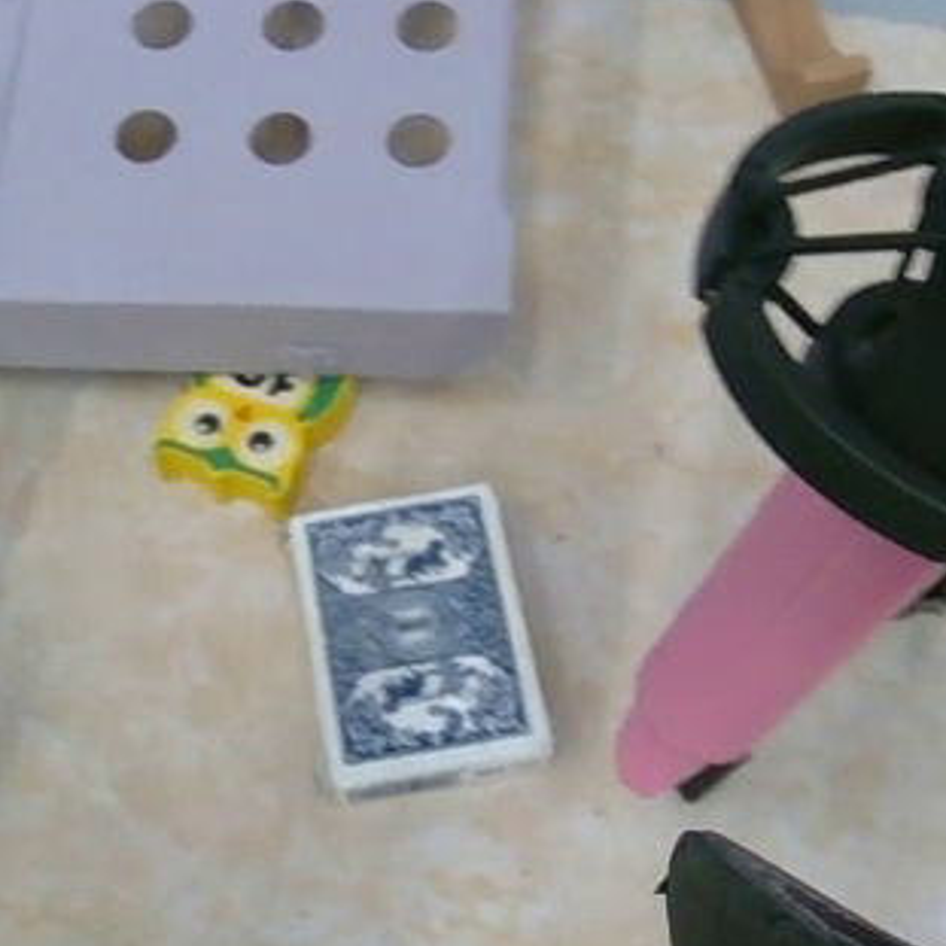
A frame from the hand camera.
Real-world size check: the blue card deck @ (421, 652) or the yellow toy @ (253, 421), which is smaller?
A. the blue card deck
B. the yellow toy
B. the yellow toy

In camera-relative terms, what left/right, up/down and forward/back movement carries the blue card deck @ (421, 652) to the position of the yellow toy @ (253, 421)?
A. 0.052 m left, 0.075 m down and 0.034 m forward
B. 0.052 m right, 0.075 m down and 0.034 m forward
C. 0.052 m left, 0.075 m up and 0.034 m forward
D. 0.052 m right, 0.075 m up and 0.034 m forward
C. 0.052 m left, 0.075 m up and 0.034 m forward

